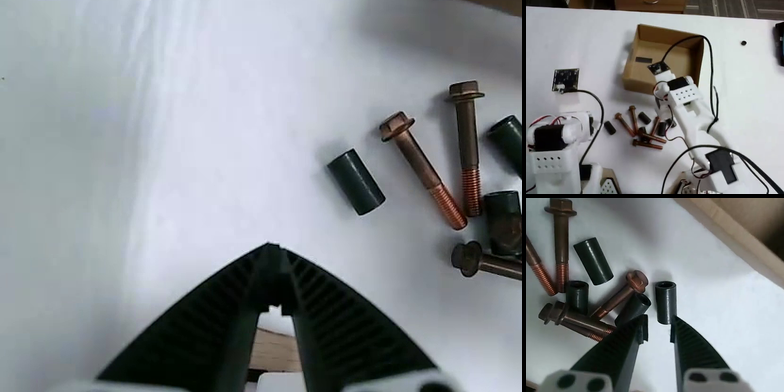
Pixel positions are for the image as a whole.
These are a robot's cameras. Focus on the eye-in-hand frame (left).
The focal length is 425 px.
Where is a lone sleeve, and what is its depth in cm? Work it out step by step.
Position in the image: (356, 181)
Edges: (338, 156), (374, 209)
Span in pixels = √((374 - 338)² + (209 - 156)²) = 64 px
Real span ≈ 3.4 cm
Distance = focal length × real span / span in pixels = 425 × 3.4 / 64 = 22.6 cm
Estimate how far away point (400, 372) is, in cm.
8.3
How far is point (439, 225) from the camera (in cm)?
24.4
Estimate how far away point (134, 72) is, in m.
0.239
